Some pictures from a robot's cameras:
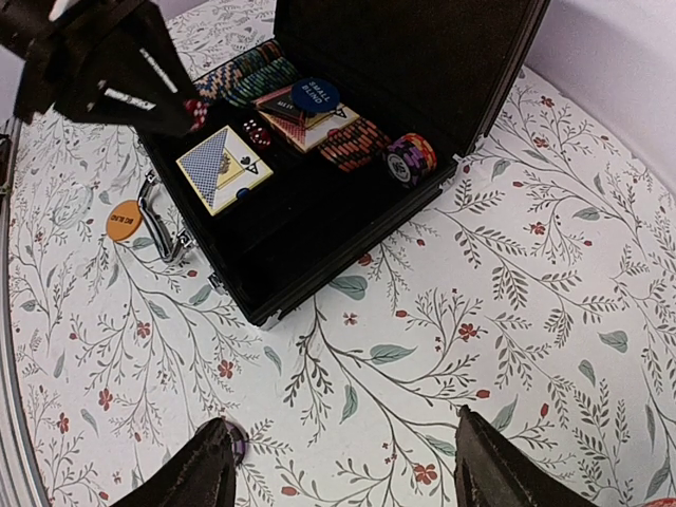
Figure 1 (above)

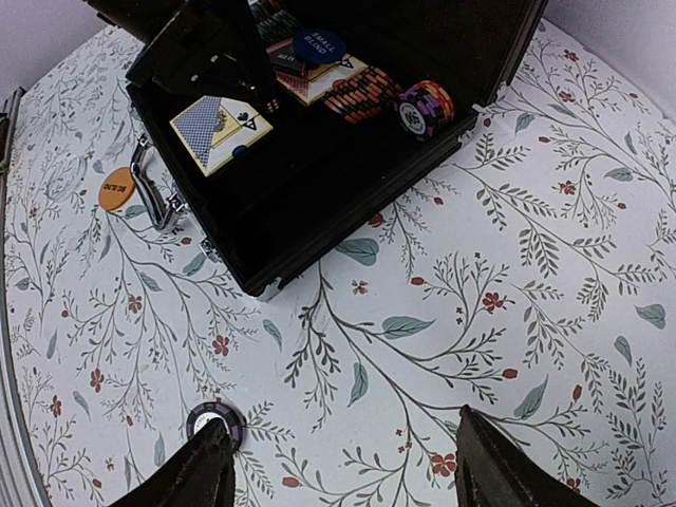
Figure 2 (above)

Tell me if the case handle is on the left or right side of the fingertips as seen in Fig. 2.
left
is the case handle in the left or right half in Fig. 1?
left
